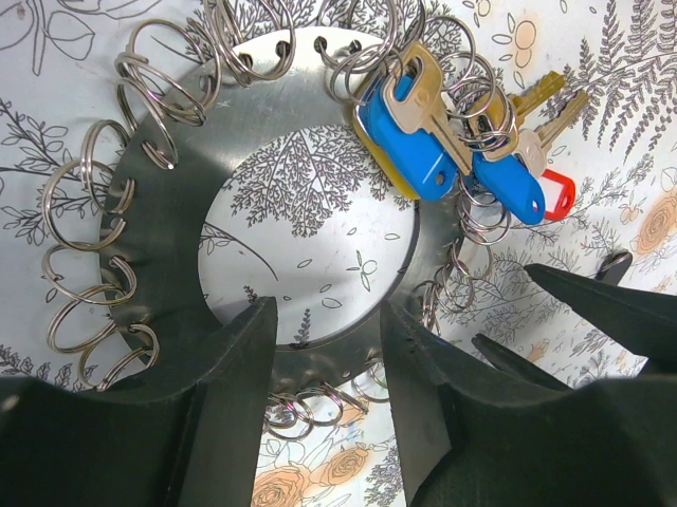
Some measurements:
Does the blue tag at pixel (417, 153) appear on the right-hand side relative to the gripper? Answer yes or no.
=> Yes
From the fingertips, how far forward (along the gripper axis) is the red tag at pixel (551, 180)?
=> 7.0 cm
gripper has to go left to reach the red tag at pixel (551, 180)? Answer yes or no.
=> No
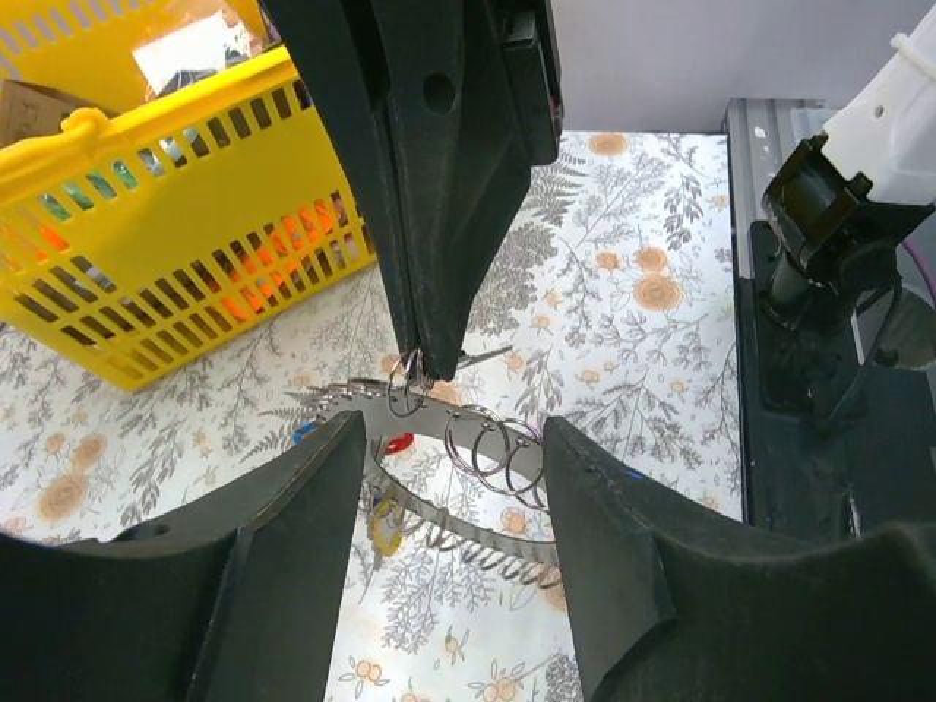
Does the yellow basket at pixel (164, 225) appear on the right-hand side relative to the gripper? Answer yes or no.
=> No
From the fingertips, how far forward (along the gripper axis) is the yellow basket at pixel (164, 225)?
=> 24.8 cm
